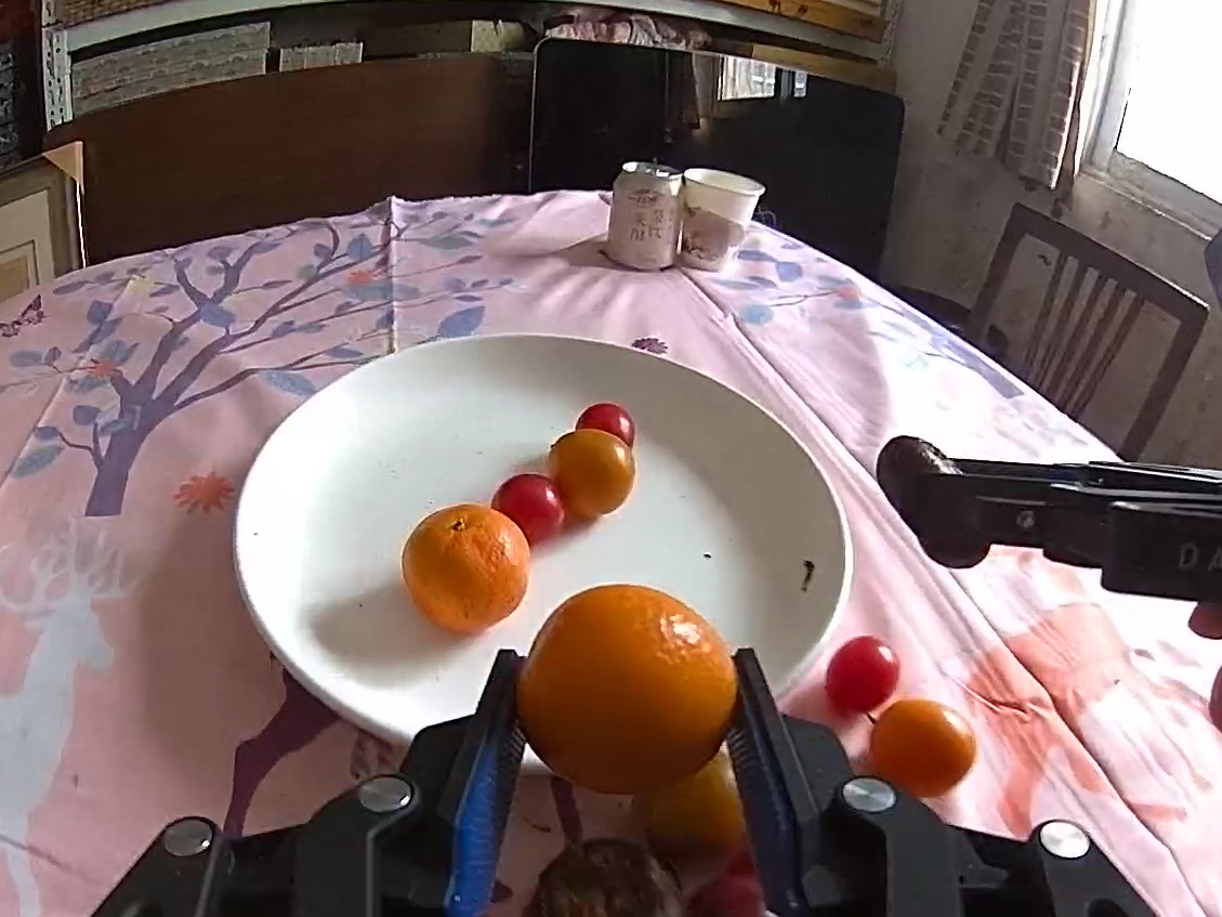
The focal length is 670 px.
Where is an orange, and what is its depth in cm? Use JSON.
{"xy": [627, 686], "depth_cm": 10.0}
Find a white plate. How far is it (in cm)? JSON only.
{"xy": [330, 453], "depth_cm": 29.2}
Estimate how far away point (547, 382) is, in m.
0.365
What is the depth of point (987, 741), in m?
0.234
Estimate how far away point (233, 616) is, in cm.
23.8
